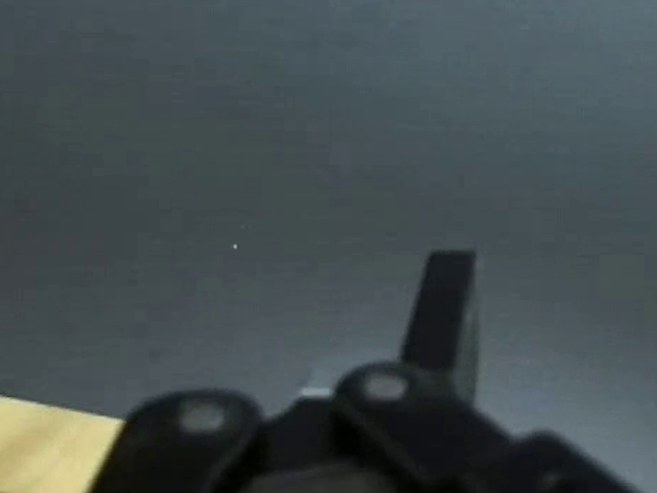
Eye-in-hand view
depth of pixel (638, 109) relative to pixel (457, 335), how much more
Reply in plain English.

By about 14.6 inches.

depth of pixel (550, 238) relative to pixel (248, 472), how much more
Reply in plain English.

By about 17.0 inches.

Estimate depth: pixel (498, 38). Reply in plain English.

About 19.9 inches.

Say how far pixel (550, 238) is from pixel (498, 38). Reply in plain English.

roughly 4.4 inches

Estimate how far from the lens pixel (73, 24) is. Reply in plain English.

21.9 inches.

